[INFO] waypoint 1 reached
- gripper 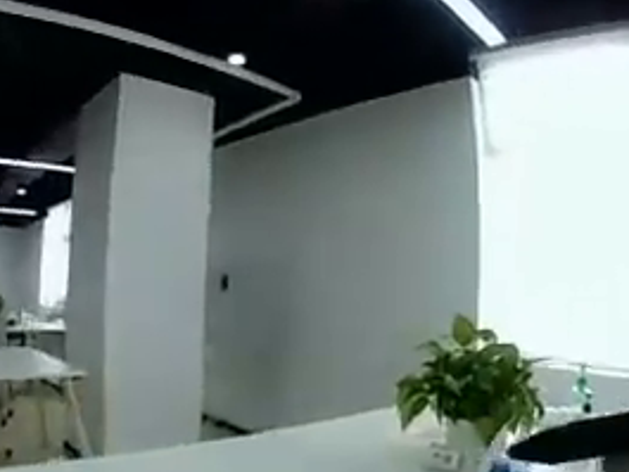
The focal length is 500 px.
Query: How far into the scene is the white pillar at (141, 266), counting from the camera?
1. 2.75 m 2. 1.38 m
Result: 1
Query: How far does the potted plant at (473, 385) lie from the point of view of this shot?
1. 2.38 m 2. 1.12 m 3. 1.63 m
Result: 2
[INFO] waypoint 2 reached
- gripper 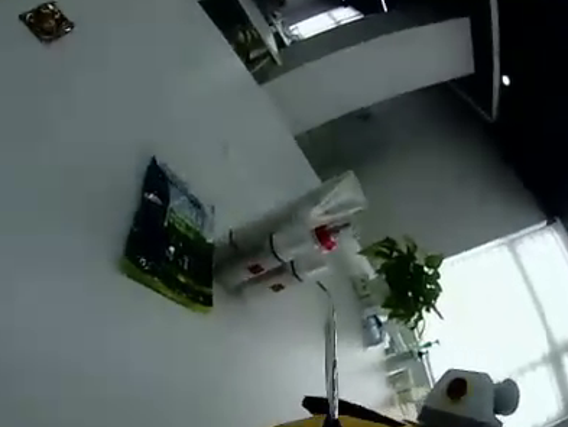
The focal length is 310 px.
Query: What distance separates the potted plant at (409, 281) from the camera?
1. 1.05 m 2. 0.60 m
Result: 1
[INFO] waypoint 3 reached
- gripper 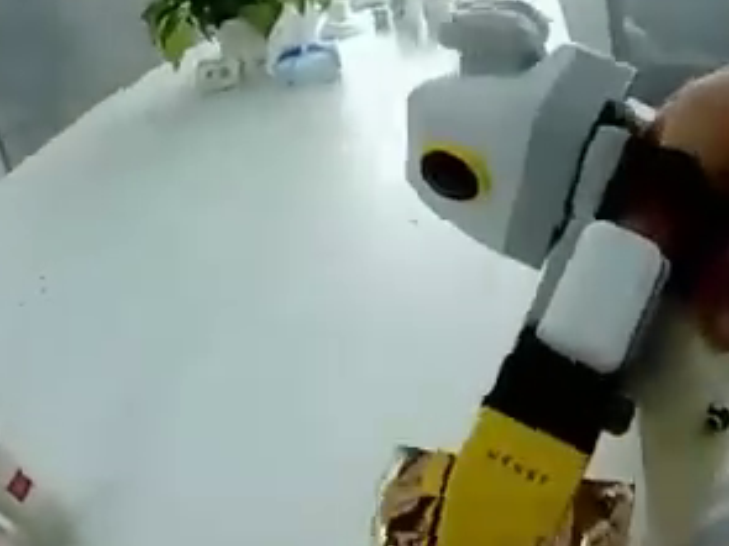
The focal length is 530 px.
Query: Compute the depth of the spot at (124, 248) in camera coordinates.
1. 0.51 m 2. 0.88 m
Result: 1
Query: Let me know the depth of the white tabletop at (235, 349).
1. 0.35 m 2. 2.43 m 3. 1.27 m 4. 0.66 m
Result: 1
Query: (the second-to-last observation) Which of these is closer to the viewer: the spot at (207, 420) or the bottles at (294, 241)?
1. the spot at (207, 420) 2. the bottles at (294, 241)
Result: 1
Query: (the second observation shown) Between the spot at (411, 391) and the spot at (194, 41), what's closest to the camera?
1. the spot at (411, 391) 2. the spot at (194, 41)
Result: 2
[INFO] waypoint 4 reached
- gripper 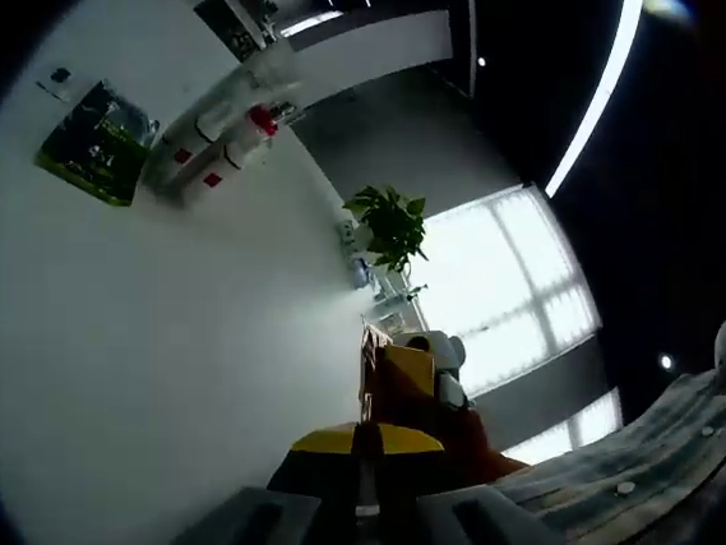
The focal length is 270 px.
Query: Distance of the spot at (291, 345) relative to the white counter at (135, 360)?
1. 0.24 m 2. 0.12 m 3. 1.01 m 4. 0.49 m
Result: 1
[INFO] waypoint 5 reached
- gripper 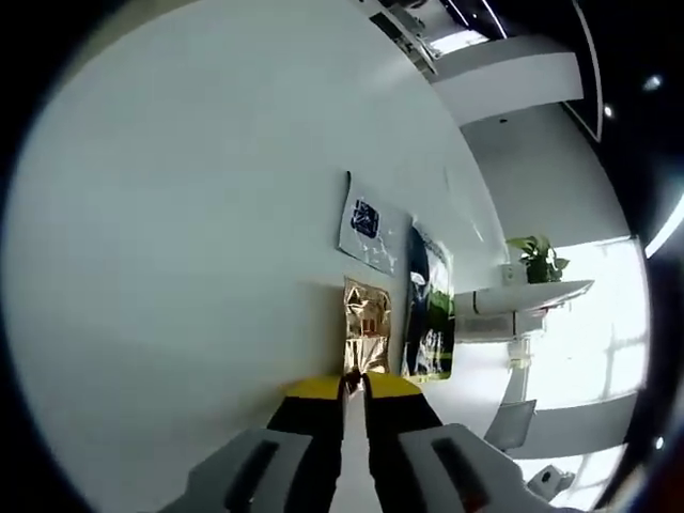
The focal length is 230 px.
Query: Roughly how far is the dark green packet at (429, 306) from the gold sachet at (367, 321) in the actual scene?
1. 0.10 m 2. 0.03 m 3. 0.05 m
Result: 1
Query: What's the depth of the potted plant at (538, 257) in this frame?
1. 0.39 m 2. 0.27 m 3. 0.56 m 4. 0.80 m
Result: 4
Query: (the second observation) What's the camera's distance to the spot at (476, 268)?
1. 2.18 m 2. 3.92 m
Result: 1
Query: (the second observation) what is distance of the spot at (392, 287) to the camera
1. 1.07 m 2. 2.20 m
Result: 1
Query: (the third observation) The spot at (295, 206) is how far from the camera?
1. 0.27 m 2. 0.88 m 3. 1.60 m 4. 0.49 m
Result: 4
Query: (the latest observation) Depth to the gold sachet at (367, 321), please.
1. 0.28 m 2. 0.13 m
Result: 2
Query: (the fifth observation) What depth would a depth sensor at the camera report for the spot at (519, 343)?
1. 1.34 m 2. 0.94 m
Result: 2
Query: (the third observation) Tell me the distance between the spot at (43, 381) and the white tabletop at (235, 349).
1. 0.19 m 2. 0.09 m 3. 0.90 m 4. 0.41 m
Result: 1
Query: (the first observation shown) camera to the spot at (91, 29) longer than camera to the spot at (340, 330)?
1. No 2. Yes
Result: 1
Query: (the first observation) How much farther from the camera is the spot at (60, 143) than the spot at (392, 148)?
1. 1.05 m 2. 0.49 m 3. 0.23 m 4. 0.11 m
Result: 1
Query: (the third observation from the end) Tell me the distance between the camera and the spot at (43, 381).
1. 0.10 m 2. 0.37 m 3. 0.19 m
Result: 2
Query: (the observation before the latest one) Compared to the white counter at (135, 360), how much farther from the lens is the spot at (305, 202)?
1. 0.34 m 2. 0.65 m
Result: 2
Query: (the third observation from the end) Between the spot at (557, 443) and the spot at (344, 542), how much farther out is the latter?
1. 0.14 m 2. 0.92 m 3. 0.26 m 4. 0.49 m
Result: 1
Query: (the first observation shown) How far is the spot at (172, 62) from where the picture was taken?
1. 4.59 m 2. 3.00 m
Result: 2
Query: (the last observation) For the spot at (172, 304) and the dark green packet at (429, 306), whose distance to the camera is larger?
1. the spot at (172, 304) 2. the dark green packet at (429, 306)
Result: 2
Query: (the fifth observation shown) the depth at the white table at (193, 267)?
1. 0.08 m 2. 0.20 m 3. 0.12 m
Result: 1
